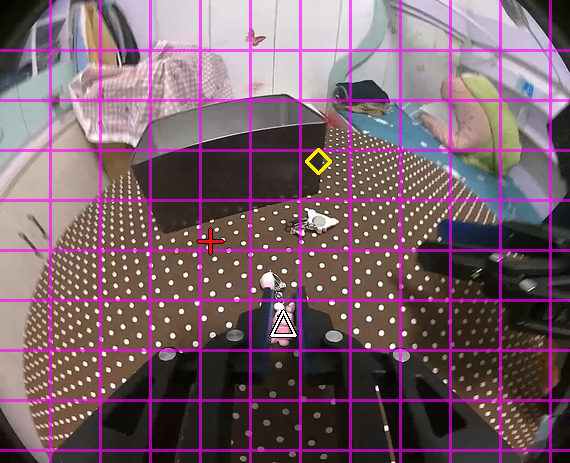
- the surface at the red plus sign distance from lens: 15.8 centimetres
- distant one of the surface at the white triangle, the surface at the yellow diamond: the surface at the yellow diamond
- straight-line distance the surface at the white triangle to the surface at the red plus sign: 8.4 centimetres
